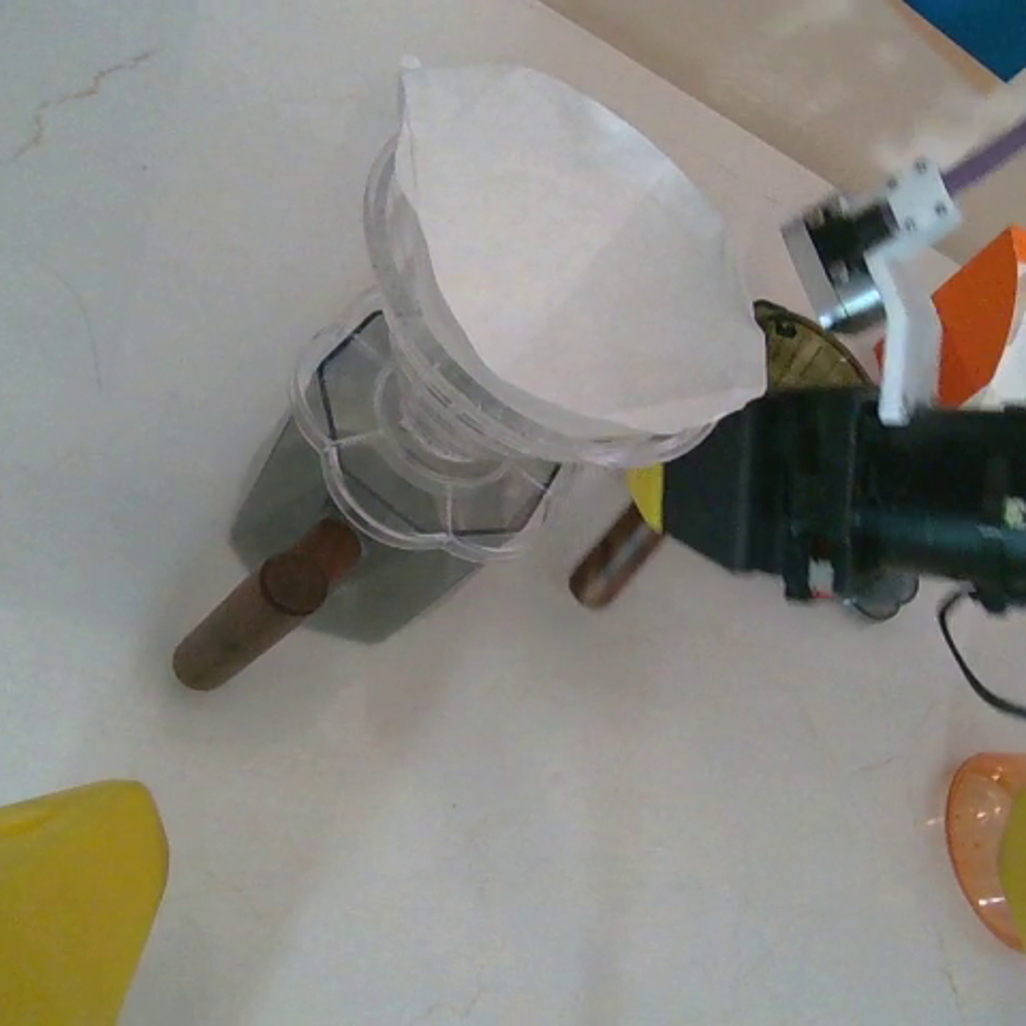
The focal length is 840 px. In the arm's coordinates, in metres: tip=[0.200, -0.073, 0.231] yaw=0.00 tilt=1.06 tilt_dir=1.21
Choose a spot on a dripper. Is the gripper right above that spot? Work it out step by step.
Dripper: pixel (430, 460)
Going straight down, the gripper lands at: (202, 922)
Offset right in the image ≈ 0.024 m
Offset up in the image ≈ 0.122 m
Image right, in the arm's axes = (cos(yaw), sin(yaw)) = (cos(0.00), sin(0.00)) = (1.000, 0.000)
Image up, in the arm's axes = (-sin(yaw), cos(yaw)) = (0.000, 1.000)
Move = offset right × image right + offset up × image up = 0.024 × (1.000, 0.000) + 0.122 × (0.000, 1.000) = (0.024, 0.122) m
New position = tip + move = (0.200, -0.073) + (0.024, 0.122) = (0.224, 0.049) m
Distance to move = √(0.024² + 0.122²) = 0.124 m
Lined up (within 0.02 m)? 0.124 ≥ 0.02, so no
